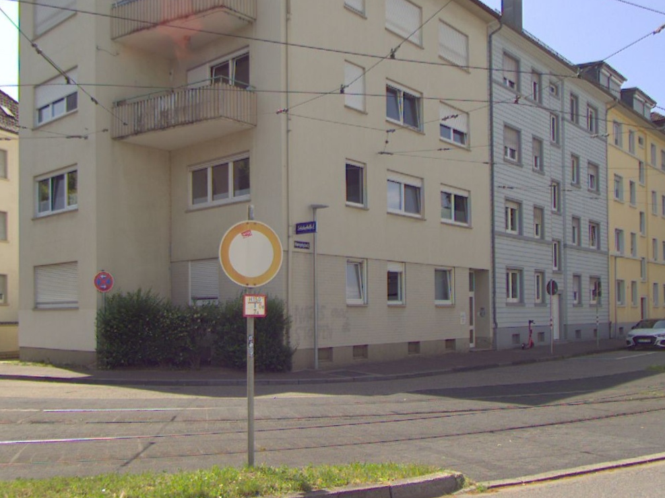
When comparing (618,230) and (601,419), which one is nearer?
(601,419)

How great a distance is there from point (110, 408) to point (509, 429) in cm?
625

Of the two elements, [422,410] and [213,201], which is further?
[213,201]

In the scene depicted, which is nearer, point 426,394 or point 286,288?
point 426,394

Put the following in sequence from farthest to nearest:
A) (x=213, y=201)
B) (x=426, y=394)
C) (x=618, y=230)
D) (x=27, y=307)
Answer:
(x=618, y=230)
(x=27, y=307)
(x=213, y=201)
(x=426, y=394)

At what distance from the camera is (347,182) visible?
21504mm

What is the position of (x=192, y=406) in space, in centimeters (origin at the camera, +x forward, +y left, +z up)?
(1070, 233, -252)

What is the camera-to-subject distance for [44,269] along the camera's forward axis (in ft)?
71.0

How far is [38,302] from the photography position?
21.6 metres

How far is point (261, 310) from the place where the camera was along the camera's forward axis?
1808 cm

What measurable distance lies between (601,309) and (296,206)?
2633 centimetres

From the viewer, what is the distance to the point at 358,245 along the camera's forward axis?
21.5 metres

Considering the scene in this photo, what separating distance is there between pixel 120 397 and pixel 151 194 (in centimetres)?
1079

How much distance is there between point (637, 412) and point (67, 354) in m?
16.2

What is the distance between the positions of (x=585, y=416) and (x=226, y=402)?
5791 millimetres

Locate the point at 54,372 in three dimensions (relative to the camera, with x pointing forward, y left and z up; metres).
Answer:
(17.41, 7.63, -3.25)

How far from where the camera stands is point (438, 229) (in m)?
25.5

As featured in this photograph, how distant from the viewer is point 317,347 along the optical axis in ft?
65.2

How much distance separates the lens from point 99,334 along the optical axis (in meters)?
19.2

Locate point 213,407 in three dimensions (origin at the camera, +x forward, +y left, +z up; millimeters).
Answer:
(10870, 2010, -2557)

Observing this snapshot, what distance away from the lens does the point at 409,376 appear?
16595 millimetres

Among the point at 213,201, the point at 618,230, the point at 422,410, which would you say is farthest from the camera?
the point at 618,230

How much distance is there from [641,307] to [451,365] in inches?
1207
